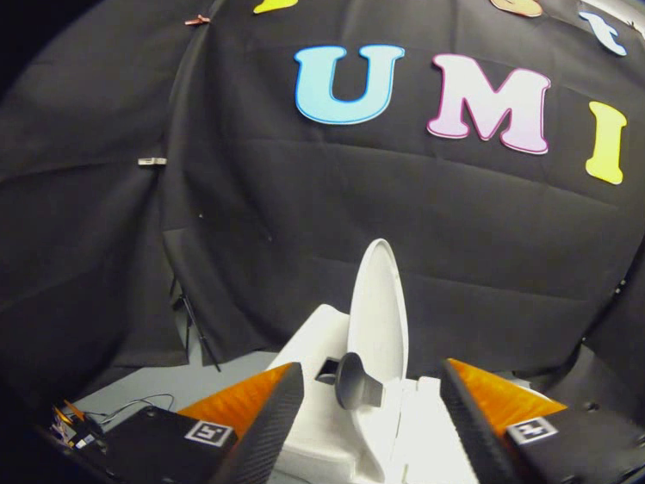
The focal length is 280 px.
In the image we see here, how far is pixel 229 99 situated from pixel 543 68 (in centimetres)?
111.1

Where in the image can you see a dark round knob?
(350, 381)

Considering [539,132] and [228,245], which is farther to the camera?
[228,245]

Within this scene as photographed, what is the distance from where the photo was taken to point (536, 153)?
59.4cm

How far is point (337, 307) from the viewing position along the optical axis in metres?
1.077

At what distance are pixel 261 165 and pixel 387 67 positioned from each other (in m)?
0.571

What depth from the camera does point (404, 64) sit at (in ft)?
2.126

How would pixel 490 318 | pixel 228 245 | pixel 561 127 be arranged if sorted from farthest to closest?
pixel 228 245 → pixel 490 318 → pixel 561 127

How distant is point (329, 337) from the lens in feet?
1.842

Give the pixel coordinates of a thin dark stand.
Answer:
(195, 330)

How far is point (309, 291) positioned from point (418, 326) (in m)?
0.453

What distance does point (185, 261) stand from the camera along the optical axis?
3.878 feet

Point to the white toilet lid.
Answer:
(378, 307)

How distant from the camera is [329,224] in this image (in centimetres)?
94.0

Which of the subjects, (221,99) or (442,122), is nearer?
(442,122)

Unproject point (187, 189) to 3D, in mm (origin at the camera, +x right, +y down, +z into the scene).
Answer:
(-595, -250, 1077)

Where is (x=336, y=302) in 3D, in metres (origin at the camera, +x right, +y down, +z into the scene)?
(0.049, 0.273, 1.069)

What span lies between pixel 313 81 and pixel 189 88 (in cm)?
56.5

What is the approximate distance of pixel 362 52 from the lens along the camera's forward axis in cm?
67.5

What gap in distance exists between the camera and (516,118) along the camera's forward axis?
580 millimetres
